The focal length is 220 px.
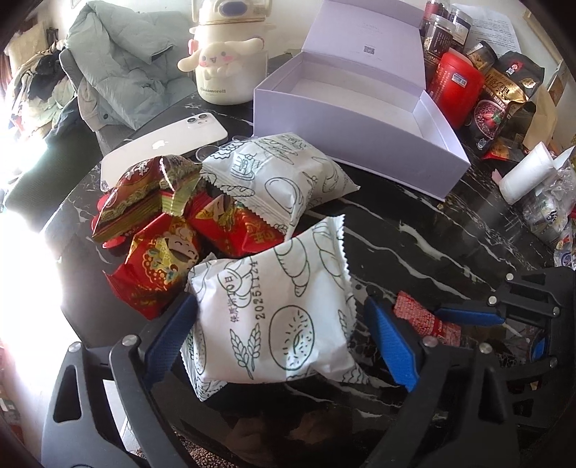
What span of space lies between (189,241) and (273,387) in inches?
3.95

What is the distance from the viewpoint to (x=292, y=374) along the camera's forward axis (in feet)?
0.260

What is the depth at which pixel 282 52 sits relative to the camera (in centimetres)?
55.7

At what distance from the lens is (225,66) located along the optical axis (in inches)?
7.32

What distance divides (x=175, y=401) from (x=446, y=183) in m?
0.299

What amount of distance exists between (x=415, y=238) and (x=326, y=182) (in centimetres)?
10.1

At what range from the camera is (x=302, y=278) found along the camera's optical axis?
0.096 meters

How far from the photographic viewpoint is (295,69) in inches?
10.77

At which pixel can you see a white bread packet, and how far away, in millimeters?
[273,316], 89 millimeters

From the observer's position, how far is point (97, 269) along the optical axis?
0.434 feet

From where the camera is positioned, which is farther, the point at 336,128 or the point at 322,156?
the point at 336,128

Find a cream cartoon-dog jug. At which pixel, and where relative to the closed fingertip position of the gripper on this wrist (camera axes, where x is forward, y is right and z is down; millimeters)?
(226,61), offset (50, -58, -216)

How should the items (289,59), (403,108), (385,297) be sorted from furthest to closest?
(289,59)
(403,108)
(385,297)

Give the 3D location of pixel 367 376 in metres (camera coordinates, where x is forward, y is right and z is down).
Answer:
(0.112, 0.056, 0.095)

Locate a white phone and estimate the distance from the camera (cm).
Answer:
(166, 143), 19.9 cm

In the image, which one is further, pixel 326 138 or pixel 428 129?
pixel 428 129

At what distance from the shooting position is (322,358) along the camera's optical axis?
0.078 metres

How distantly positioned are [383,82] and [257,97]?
10.41 inches

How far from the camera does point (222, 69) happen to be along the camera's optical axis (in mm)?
188

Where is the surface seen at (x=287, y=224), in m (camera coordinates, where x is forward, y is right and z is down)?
(0.125, 0.003, -0.003)

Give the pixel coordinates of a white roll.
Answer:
[525,172]
